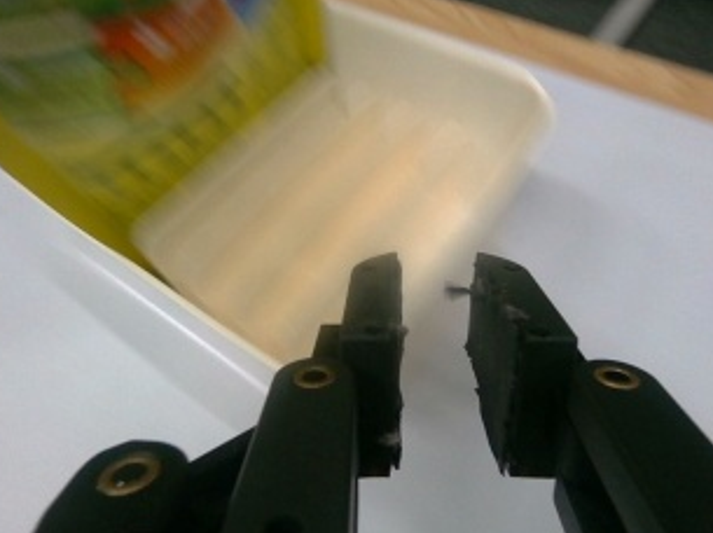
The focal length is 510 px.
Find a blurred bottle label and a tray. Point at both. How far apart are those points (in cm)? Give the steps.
Blurred bottle label: pixel (127, 75), depth ≈ 21.1 cm
Tray: pixel (522, 94), depth ≈ 21.0 cm
Gap in the image plane ≈ 16.5 cm
Depth gap = 21.1 - 21.0 = 0.1 cm
Distance = sqrt(gap in the image plane^2 + depth gap^2) = sqrt(16.5^2 + 0.1^2) = 16.5 cm
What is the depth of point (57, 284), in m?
0.279
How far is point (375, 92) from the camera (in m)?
0.262
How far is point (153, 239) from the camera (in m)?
0.261
